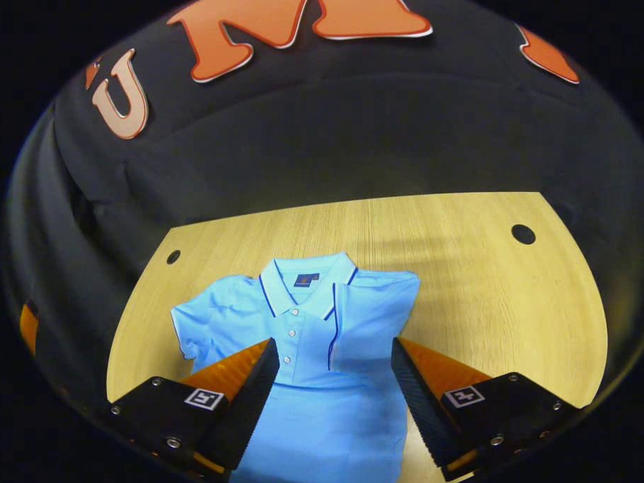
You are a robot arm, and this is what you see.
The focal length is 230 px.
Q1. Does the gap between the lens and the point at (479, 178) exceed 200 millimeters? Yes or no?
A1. yes

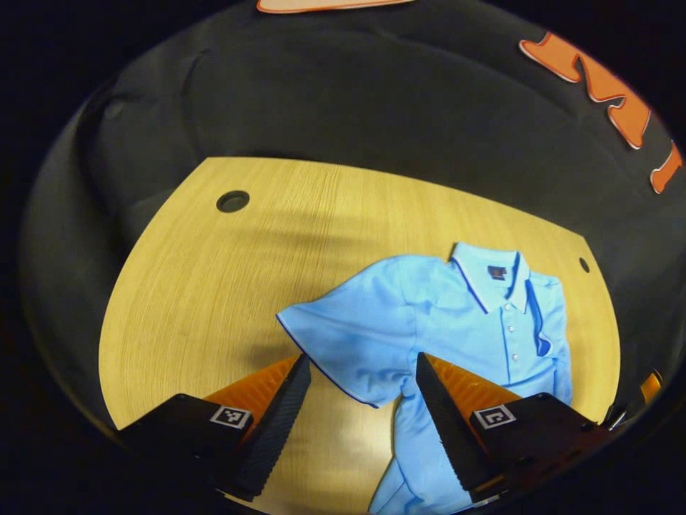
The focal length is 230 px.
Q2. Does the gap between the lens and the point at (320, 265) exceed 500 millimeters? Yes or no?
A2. no

